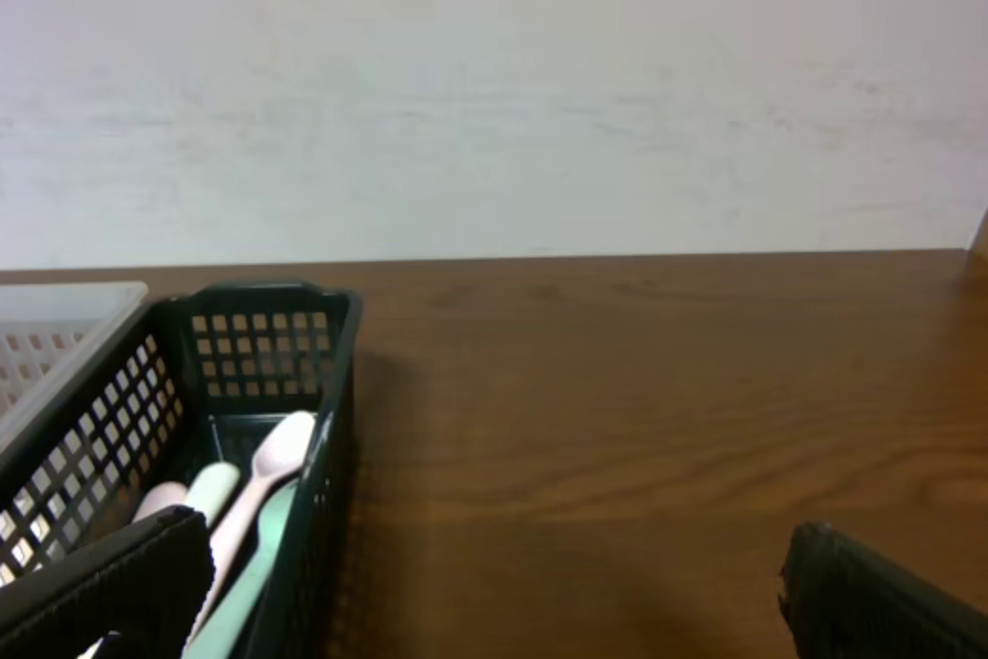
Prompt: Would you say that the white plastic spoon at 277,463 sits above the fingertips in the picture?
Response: Yes.

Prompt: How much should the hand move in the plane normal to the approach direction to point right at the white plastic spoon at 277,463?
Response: The in-plane displacement from the gripper axis to the white plastic spoon at 277,463 amounts to 12 centimeters left and 13 centimeters down.

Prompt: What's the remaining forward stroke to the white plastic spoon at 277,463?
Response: Along the gripper's pointing direction, the white plastic spoon at 277,463 lies ahead of the fingertips by 20 centimeters.

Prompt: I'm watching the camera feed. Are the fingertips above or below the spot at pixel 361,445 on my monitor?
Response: The fingertips appear below the spot at pixel 361,445 in the camera image.

